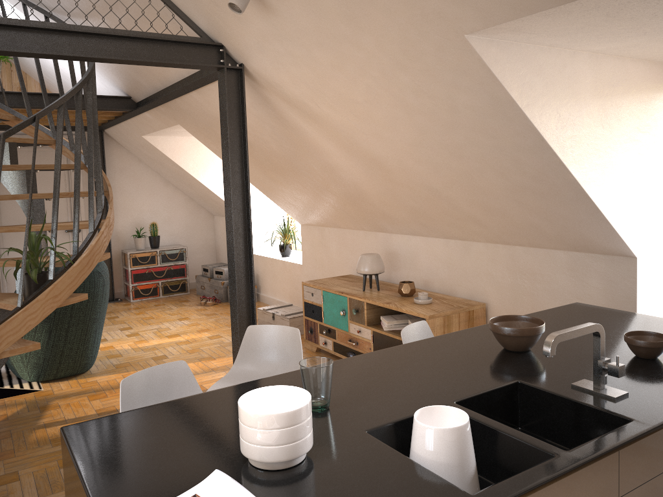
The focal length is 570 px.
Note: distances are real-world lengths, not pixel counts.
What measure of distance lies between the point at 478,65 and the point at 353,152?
1615 millimetres

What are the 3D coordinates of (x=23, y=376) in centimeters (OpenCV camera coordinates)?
(-252, 125, 469)

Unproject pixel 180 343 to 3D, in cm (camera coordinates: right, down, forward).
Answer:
(-151, 120, 574)

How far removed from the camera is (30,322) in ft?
11.4

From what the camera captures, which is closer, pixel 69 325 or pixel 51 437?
pixel 51 437

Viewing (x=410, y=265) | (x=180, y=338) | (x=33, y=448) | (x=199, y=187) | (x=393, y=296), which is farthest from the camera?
(x=199, y=187)

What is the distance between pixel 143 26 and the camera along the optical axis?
4165 mm

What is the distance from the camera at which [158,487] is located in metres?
1.30

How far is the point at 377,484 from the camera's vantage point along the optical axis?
1.28m

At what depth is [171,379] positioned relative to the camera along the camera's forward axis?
7.78 ft

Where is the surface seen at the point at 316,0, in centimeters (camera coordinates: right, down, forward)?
(-7, -110, 281)

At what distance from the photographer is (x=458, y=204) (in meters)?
3.92

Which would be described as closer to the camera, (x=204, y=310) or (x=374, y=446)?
(x=374, y=446)

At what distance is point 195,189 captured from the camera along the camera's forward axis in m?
7.96

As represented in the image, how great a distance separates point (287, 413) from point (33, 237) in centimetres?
308

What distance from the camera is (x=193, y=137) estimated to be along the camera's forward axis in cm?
732

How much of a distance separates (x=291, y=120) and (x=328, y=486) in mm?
3222

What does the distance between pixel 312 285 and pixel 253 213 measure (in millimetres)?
2812

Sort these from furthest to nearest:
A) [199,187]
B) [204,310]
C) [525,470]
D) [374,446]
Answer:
[199,187], [204,310], [374,446], [525,470]

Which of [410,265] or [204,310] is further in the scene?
[204,310]

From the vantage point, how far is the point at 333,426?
1591mm

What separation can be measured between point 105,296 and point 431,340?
352 cm

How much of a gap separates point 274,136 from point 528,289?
2275mm
